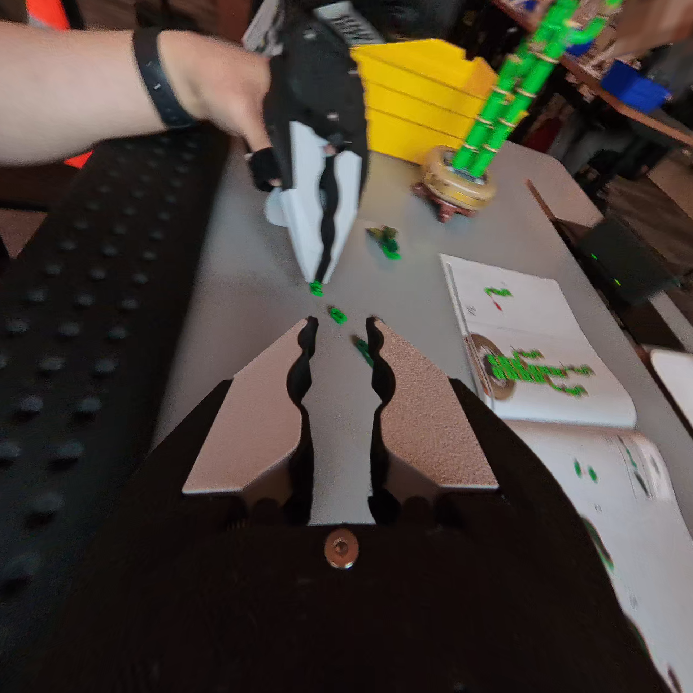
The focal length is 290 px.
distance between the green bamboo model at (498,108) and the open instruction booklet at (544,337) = 249 millimetres
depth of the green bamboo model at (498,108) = 308 millimetres
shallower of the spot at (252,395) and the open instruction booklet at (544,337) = the spot at (252,395)
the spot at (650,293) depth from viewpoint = 393 millimetres
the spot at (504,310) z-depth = 325 millimetres
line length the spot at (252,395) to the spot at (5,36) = 345 millimetres
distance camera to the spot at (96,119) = 237 millimetres
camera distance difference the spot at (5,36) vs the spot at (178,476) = 144 millimetres
